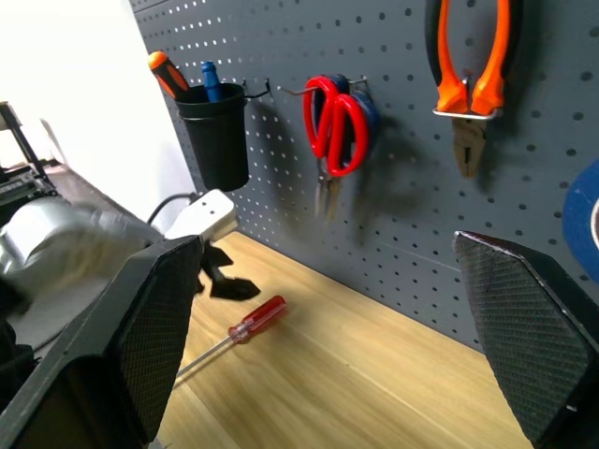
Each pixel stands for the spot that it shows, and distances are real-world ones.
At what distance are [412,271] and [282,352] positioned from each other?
0.19 metres

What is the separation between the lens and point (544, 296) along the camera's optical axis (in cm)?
6.8

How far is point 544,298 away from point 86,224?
0.32 m

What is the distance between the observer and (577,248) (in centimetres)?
27.4

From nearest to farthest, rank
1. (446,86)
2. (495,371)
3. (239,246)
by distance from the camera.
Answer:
(495,371), (446,86), (239,246)

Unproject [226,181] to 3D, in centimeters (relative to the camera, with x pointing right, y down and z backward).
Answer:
(-8.6, -5.6, -47.1)

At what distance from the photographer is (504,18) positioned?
0.23 m

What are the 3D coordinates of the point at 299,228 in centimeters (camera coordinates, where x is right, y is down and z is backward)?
(0.9, 0.5, -57.1)

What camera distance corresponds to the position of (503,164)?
0.29 metres

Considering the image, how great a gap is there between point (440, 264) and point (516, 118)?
18.2 cm

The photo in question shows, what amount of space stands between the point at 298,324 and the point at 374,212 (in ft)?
0.59

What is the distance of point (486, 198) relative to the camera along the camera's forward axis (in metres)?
0.31

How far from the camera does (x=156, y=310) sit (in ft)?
0.23

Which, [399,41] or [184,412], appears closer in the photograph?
[399,41]

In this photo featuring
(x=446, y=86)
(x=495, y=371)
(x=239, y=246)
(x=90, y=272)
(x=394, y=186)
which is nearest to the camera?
(x=495, y=371)

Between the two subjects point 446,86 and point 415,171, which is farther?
point 415,171

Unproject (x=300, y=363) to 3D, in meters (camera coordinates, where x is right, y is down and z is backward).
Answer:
(0.009, 0.163, -0.433)

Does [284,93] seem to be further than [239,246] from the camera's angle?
No

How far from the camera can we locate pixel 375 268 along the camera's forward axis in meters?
0.48

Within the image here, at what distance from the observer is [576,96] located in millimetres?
233

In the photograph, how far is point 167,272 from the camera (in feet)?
0.25

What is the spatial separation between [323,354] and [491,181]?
26.6 centimetres

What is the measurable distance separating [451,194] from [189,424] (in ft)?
1.19
